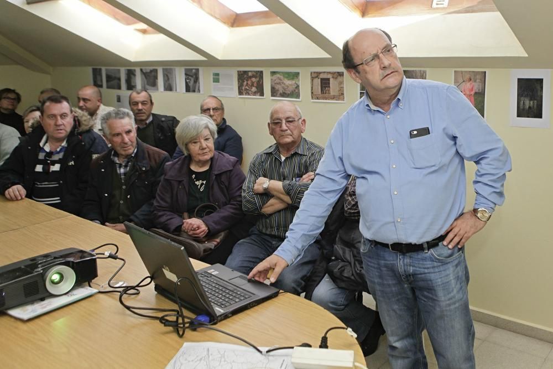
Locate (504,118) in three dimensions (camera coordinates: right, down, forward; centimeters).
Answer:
(118, -34, 291)

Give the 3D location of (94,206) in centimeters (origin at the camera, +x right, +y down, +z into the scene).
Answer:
(-119, 14, 368)

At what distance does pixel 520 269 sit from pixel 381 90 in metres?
1.66

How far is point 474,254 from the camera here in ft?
10.4

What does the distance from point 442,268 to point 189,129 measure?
5.90ft

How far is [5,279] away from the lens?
1.91 m

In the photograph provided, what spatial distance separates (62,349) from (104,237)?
3.53ft

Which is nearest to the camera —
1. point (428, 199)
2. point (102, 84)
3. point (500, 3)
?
point (428, 199)

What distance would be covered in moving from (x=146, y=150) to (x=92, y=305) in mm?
1835

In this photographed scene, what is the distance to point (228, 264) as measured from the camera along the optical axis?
117 inches

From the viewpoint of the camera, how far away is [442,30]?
299cm

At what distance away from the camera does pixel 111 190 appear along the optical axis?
3621 mm

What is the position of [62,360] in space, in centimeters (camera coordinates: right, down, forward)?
(-60, 49, 156)

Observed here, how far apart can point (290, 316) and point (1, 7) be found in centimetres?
438

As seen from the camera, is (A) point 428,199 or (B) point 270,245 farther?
(B) point 270,245

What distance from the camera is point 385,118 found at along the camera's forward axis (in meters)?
1.92

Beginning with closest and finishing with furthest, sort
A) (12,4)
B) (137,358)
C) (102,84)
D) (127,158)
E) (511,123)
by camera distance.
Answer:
(137,358)
(511,123)
(127,158)
(12,4)
(102,84)

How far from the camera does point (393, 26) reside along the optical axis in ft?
10.6

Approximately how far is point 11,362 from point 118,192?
6.99 ft

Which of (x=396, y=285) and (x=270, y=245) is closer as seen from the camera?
(x=396, y=285)

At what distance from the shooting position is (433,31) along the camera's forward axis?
3021 mm

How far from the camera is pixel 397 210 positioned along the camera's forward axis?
1884 mm

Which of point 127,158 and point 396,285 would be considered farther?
point 127,158
